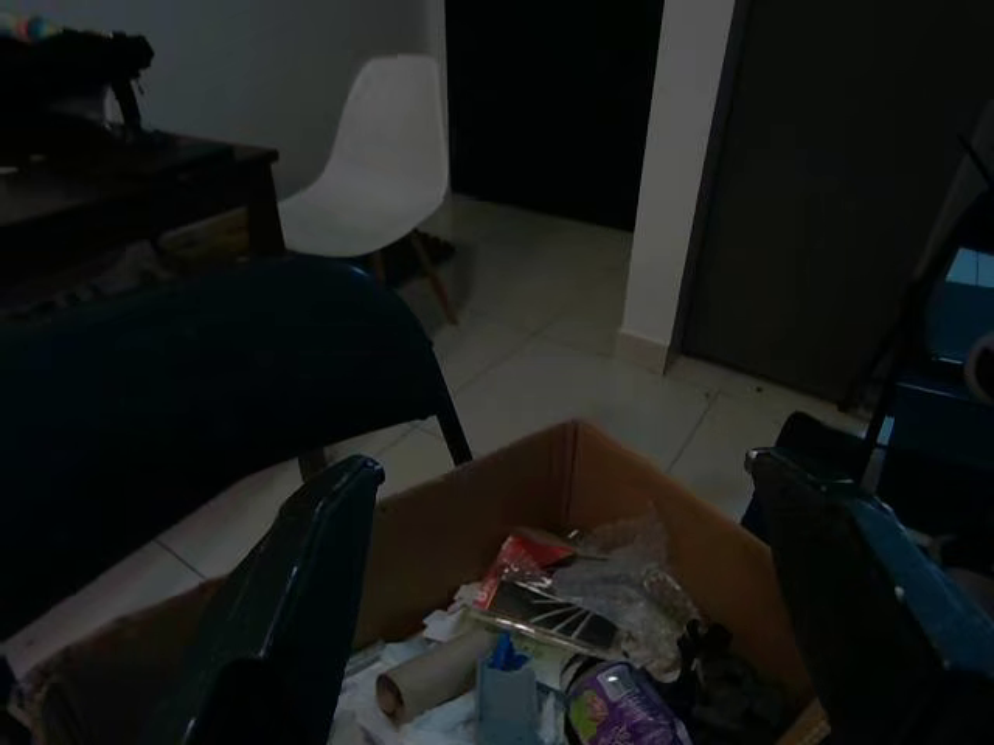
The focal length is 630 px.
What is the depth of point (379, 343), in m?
0.59
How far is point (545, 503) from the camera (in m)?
0.62
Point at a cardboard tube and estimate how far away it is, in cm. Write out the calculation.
Location: (437, 675)
Edges: (378, 705), (490, 649)
Span in the image = sqrt((490 - 378)**2 + (705 - 649)**2) = 125 px
Actual span ~ 9.3 cm
Distance from the camera = focal length * actual span / span in the image = 630 * 9.3 / 125 = 46.9 cm
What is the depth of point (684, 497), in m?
0.52
